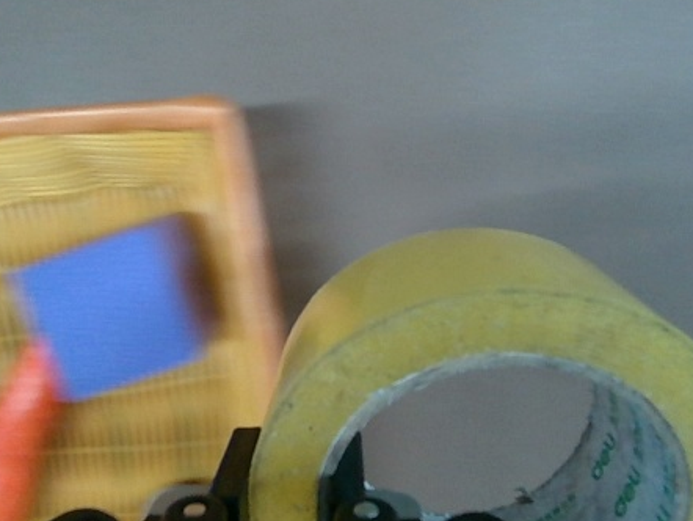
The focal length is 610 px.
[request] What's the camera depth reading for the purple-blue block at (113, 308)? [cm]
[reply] The camera is 24.8 centimeters from the purple-blue block at (113, 308).
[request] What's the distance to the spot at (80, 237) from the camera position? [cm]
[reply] The camera is 30.5 centimeters from the spot at (80, 237).
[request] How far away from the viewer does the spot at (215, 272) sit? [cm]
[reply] Close to 27.4 centimeters.
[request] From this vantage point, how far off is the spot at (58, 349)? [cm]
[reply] Its depth is about 25.1 centimeters.
